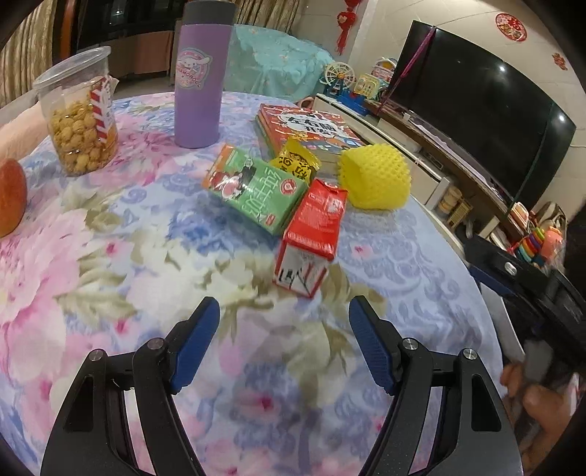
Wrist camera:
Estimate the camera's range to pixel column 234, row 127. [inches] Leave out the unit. 12.5
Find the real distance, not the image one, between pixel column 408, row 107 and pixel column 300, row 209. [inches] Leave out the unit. 58.7
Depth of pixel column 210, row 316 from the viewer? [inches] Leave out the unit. 3.9
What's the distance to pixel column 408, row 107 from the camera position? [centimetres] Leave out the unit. 109.1
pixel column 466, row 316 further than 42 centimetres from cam No
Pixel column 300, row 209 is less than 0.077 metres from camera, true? No
